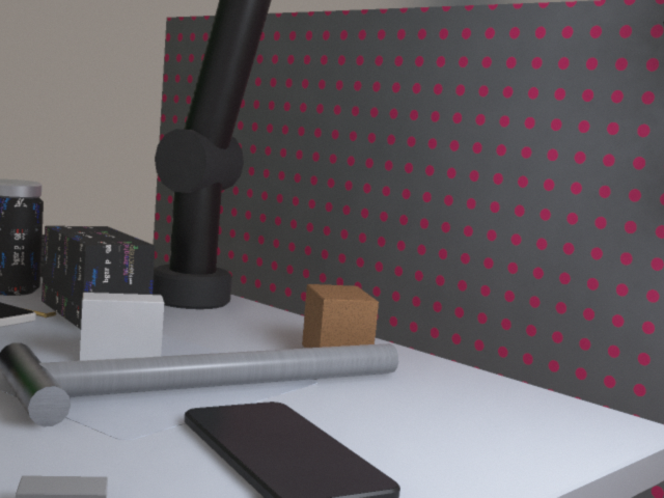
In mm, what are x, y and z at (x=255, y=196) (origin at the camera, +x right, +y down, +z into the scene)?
(-109, -75, 1280)

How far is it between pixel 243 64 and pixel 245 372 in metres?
0.371

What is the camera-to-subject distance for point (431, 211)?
106.7 cm

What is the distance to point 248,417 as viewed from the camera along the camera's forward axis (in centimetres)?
59.7

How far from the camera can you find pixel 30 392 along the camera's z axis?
0.566m

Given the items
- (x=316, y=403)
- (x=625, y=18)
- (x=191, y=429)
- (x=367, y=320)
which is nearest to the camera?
(x=191, y=429)

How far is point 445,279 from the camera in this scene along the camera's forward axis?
1.056 metres

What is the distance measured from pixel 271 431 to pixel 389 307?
1.819 feet

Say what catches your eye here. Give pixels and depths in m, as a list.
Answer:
- box [338,316]: 0.770 m
- phone [286,453]: 0.539 m

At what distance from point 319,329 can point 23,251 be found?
1.154 feet

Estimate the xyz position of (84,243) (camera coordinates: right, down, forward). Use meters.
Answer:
(-0.226, -0.005, 0.814)

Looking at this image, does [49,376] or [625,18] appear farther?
[625,18]

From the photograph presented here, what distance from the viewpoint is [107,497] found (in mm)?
475

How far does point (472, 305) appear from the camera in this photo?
1.032m

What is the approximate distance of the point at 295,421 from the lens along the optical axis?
59.8cm

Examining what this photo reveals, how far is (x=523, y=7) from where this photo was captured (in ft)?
3.187

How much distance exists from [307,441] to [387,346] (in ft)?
0.683

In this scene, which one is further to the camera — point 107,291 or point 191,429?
point 107,291
